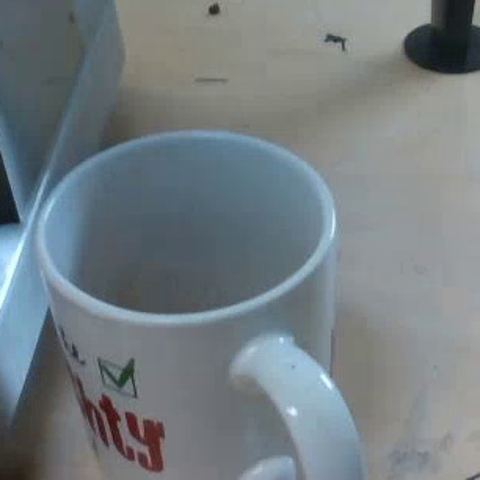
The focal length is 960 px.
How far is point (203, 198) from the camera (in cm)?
29.7
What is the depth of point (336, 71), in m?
0.494
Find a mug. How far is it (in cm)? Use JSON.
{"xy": [176, 355], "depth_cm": 24.3}
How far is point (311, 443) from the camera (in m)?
0.233
